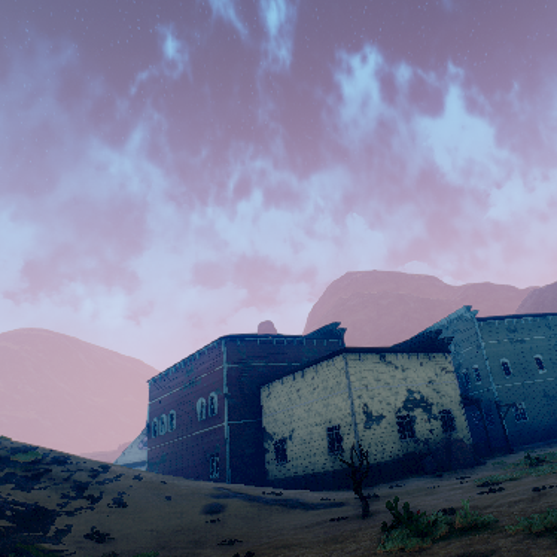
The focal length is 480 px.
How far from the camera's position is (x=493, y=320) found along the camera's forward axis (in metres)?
45.8

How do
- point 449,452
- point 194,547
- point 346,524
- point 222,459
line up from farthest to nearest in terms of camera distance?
point 222,459 → point 449,452 → point 194,547 → point 346,524

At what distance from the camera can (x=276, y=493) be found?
68.5 ft

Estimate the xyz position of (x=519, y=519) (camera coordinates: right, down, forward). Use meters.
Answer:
(4.39, 4.28, 8.79)

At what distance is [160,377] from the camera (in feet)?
161

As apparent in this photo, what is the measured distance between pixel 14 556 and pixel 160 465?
34.5m

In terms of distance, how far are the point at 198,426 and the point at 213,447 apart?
10.0 feet

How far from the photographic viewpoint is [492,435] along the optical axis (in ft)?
145

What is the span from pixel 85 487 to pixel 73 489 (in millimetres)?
423

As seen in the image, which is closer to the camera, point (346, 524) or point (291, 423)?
point (346, 524)

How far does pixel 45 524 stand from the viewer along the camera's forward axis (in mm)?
16332

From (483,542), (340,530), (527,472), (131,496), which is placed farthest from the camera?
(131,496)

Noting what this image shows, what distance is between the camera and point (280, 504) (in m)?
18.9

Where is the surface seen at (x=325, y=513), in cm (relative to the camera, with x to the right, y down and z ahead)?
(169, 735, 1655)

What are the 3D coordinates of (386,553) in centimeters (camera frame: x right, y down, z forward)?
(196, 466, 886)

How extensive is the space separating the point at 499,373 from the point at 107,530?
37.7 metres

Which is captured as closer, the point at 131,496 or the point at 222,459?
the point at 131,496

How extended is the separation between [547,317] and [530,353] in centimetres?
487

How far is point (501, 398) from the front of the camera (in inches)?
1700

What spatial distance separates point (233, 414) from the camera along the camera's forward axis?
37.5 m

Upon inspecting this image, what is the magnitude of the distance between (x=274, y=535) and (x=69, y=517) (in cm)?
712

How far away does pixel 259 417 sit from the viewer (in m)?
38.5

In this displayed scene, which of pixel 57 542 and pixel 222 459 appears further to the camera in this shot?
pixel 222 459
